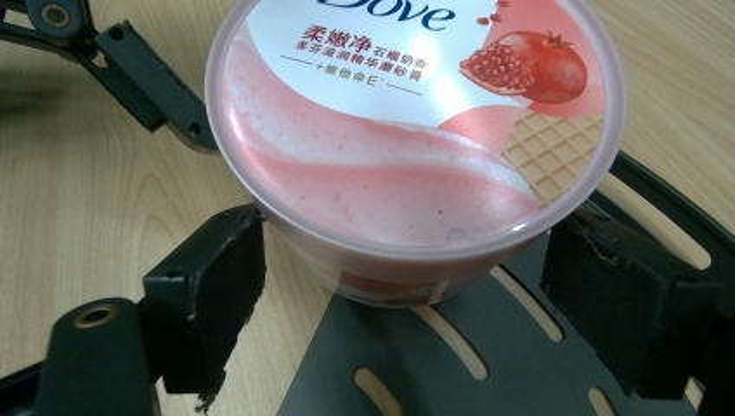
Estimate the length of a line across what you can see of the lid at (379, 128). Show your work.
Actual span ≈ 7.9 cm
Endpoints: (214, 128), (623, 128)
Apparent span = 623 − 214 = 409 px
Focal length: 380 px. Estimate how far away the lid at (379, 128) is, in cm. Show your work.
Depth = focal length × actual span ÷ apparent span = 380 × 7.9 ÷ 409 = 7.3 cm
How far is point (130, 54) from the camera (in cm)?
9.0
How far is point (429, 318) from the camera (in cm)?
17.1
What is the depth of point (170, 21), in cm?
28.5
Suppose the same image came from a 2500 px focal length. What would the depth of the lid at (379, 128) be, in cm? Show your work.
Depth = focal length × actual span ÷ apparent span = 2500 × 7.9 ÷ 409 = 48.3 cm
